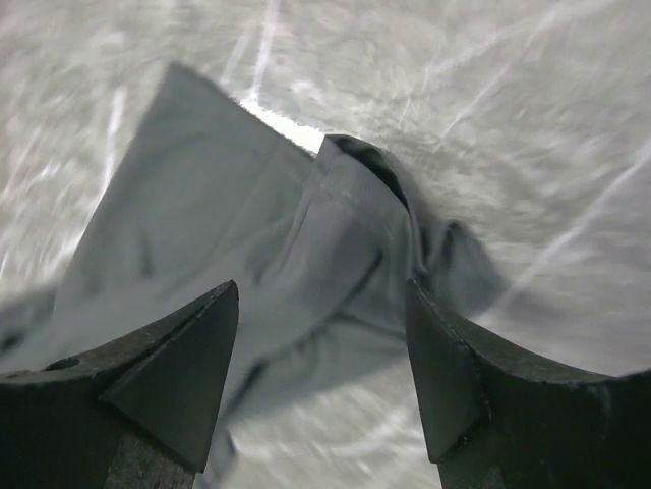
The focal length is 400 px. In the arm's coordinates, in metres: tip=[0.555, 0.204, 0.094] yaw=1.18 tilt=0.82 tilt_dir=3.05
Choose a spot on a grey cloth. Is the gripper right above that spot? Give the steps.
Grey cloth: pixel (214, 201)
Spot straight below the gripper: (363, 264)
Gap right in the picture ≈ -0.095 m
Gap up in the picture ≈ 0.034 m
Picture right, in the arm's axes = (cos(yaw), sin(yaw)) = (cos(1.18), sin(1.18)) = (0.381, 0.925)
Picture up, in the arm's axes = (-sin(yaw), cos(yaw)) = (-0.925, 0.381)
Move = gap right * picture right + gap up * picture up = -0.095 * (0.381, 0.925) + 0.034 * (-0.925, 0.381) = (-0.068, -0.075) m
New position = tip + move = (0.555, 0.204) + (-0.068, -0.075) = (0.487, 0.129) m
Distance to move = sqrt((-0.068)^2 + (-0.075)^2) = 0.101 m
Lined up (within 0.02 m)? 0.101 >= 0.02, so no
